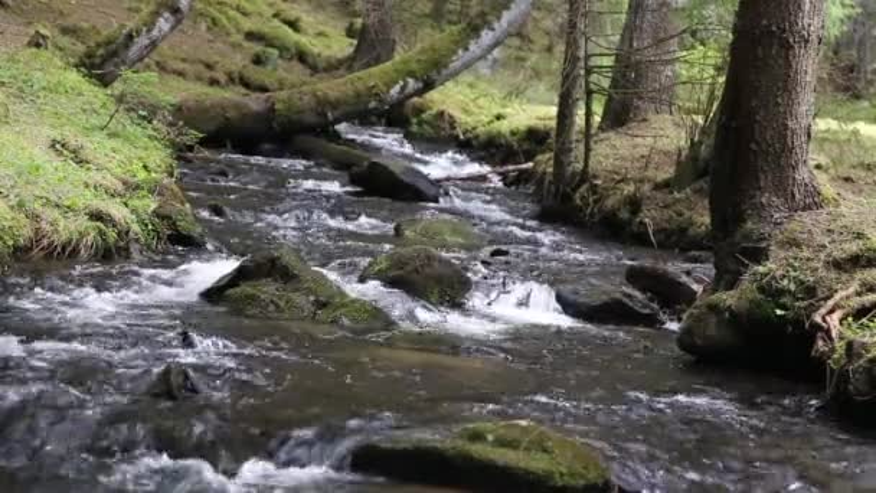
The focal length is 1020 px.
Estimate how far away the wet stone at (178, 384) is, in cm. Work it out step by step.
Opposite edges: (147, 389), (201, 389)
Physical size ≈ 32.7 cm
Size in the image = 201 - 147 = 54 px
Depth = focal length × physical size / size in the image = 1020 × 32.7 / 54 = 617.7 cm
